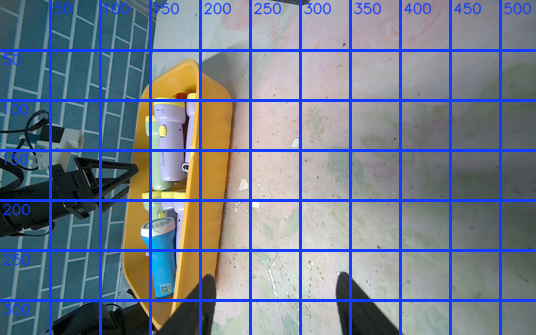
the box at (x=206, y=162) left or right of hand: left
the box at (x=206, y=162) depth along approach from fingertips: 169 mm
